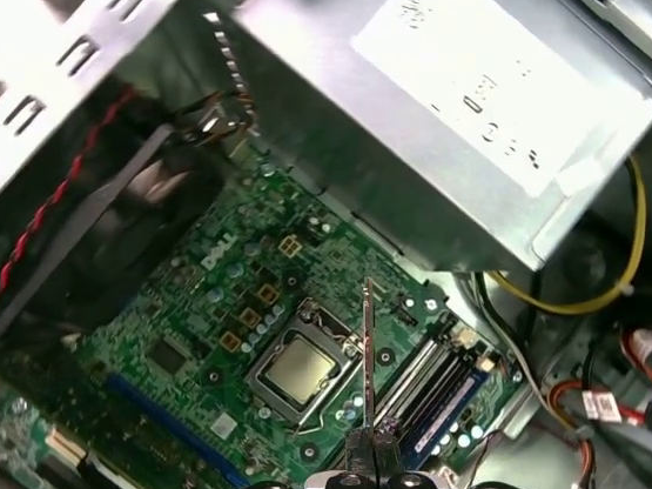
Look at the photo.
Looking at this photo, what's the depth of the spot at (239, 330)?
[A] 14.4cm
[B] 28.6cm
[B] 28.6cm

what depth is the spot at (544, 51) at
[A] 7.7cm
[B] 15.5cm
[B] 15.5cm

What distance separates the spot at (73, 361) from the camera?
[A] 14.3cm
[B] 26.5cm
[B] 26.5cm

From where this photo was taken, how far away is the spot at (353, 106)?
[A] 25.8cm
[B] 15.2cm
[B] 15.2cm

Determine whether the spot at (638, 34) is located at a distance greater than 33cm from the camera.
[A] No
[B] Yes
[A] No

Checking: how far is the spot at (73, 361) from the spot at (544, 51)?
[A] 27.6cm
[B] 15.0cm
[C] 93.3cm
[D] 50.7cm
[A] 27.6cm

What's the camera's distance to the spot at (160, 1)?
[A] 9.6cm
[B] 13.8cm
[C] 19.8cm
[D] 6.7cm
[B] 13.8cm

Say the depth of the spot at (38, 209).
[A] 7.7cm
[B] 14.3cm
[B] 14.3cm

